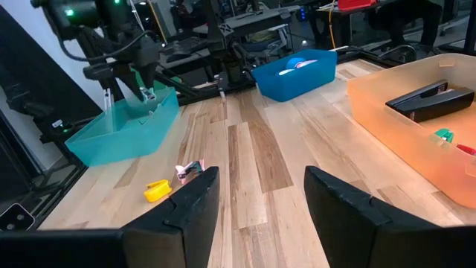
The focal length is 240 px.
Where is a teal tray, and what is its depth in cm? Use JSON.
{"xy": [123, 136], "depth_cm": 48.4}
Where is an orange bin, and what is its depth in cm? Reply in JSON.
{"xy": [445, 164], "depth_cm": 23.7}
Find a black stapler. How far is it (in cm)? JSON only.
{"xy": [433, 100], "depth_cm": 36.3}
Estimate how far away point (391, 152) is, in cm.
33.0
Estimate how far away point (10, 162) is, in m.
2.177
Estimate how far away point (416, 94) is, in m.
0.384
